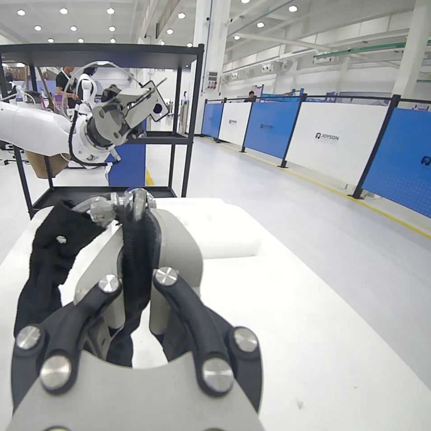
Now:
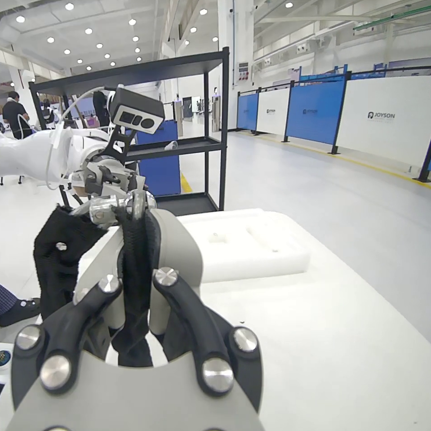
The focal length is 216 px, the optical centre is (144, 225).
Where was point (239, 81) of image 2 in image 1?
[207, 89]
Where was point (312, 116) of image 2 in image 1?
[269, 131]
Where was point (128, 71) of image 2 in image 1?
[104, 51]
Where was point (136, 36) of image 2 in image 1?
[113, 26]
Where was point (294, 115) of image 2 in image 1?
[253, 128]
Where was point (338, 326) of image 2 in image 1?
[283, 301]
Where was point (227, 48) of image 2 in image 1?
[202, 45]
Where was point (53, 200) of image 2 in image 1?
[7, 182]
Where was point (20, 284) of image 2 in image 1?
out of view
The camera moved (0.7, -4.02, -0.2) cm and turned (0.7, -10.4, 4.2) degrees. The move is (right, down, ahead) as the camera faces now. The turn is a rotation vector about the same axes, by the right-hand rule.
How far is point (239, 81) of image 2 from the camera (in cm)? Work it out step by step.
Same point in image 1: (207, 89)
Lens distortion: too large to triangulate
Depth by eye ≈ 390.1 cm
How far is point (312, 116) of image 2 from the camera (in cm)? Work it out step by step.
Same point in image 1: (269, 131)
Lens distortion: too large to triangulate
Depth by eye ≈ 316.7 cm
